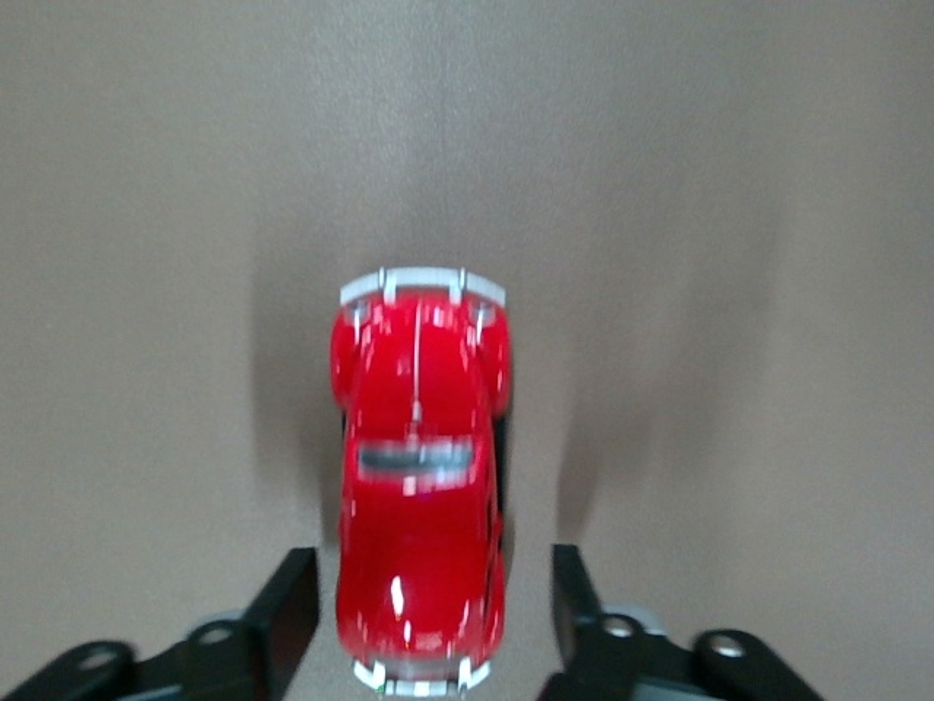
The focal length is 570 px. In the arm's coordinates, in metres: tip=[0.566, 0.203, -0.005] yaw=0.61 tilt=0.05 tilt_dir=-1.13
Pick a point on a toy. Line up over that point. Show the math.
Toy: pixel (419, 339)
Going straight down, the gripper lands at: (436, 570)
Error right in the image: about -0.001 m
Error up in the image: about 0.070 m
Image right, in the arm's axes = (cos(yaw), sin(yaw)) = (cos(0.61), sin(0.61)) = (0.820, 0.573)
Image up, in the arm's axes = (-sin(yaw), cos(yaw)) = (-0.573, 0.820)
Move = error right * image right + error up * image up = -0.001 * (0.820, 0.573) + 0.070 * (-0.573, 0.820) = (-0.041, 0.057) m
Target = tip + move = (0.566, 0.203) + (-0.041, 0.057) = (0.525, 0.260) m
Length of the move = sqrt((-0.041)^2 + 0.057^2) = 0.070 m
Already lined up (within 0.02 m)? 0.070 >= 0.02, so no
